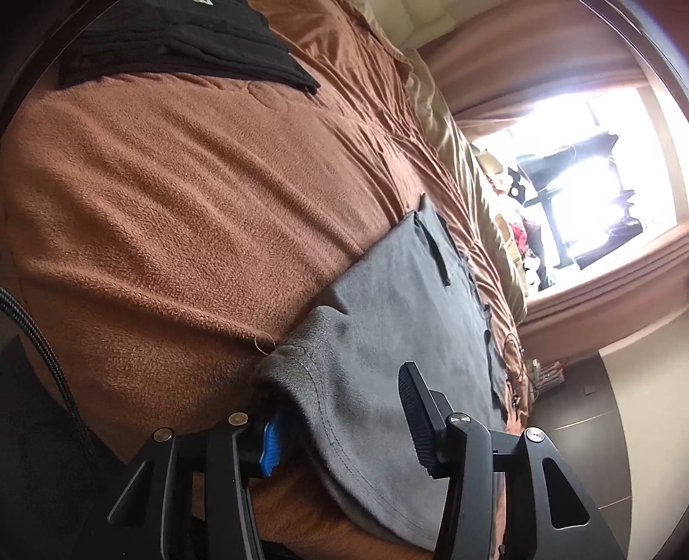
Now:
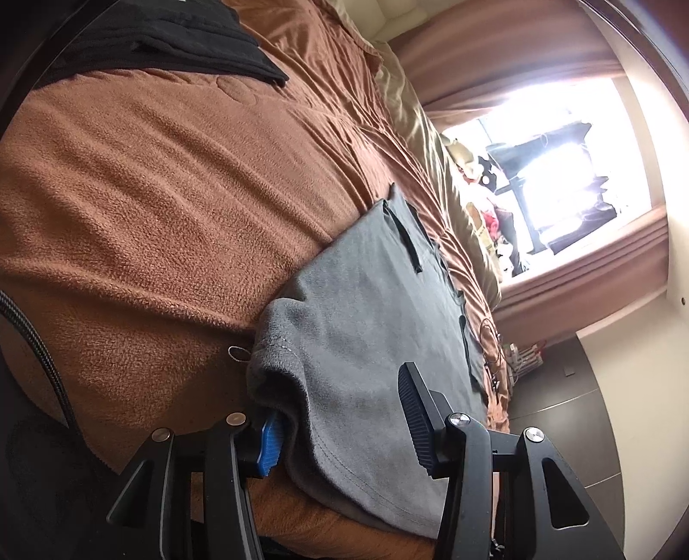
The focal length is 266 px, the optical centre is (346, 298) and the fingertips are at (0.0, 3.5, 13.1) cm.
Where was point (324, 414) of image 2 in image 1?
[350, 427]
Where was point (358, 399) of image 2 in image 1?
[383, 414]
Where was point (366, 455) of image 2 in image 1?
[384, 469]
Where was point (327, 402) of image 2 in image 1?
[356, 416]
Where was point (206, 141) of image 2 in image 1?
[238, 149]
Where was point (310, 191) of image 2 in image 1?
[342, 202]
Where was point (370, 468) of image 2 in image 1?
[386, 481]
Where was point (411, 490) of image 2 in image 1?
[424, 505]
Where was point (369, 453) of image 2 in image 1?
[387, 467]
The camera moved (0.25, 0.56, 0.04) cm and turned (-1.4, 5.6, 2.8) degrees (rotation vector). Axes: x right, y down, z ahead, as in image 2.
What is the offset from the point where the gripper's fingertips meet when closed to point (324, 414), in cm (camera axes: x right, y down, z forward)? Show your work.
In image 1: (350, 427)
Lens distortion: small
Corrected for the turn = (350, 427) rotated by (1.4, -5.6, -2.8) degrees = (330, 420)
Parallax in x = 330 - 324 = 6 px, too small to triangulate
Estimated depth: about 13.7 cm
Right of the camera: about -1.2 cm
Down from the camera: about 6.4 cm
From the fingertips = (right, down, depth) - fingertips = (-1.2, 6.4, 13.7) - (0.0, 3.5, 13.1) = (-1.2, 2.9, 0.6) cm
Between the fingers? no
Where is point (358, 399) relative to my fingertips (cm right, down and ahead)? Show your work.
In image 1: (383, 414)
Lens distortion: small
Corrected for the turn = (383, 414) rotated by (1.4, -5.6, -2.8) degrees = (362, 404)
Parallax in y = 404 - 399 = 5 px, too small to triangulate
Estimated depth: about 16.8 cm
Right of the camera: about 0.8 cm
Down from the camera: about 6.7 cm
From the fingertips = (right, down, depth) - fingertips = (0.8, 6.7, 16.8) - (0.0, 3.5, 13.1) = (0.8, 3.2, 3.7) cm
Between the fingers? no
